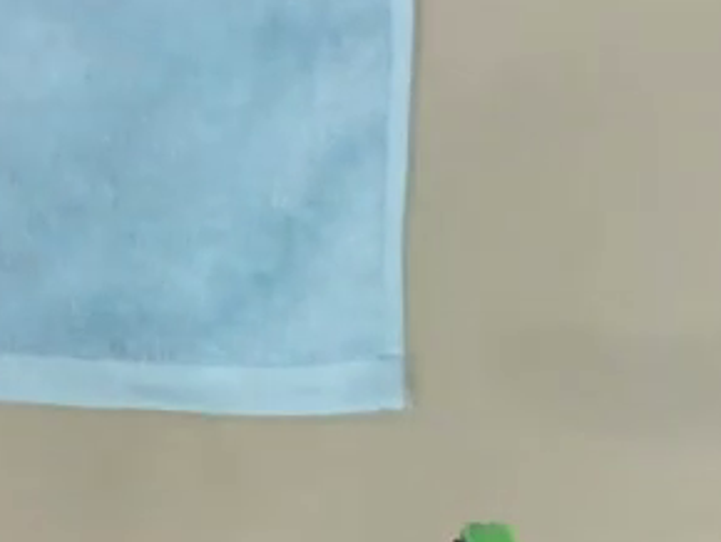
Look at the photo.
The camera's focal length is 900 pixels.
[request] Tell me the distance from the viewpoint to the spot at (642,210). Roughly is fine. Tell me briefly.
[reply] Its depth is about 13 inches.
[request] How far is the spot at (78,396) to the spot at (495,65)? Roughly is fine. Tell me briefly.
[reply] It's about 8 inches.
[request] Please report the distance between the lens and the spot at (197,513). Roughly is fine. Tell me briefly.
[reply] I'd estimate 13 inches.
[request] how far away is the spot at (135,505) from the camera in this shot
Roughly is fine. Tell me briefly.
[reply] It's about 12 inches away.
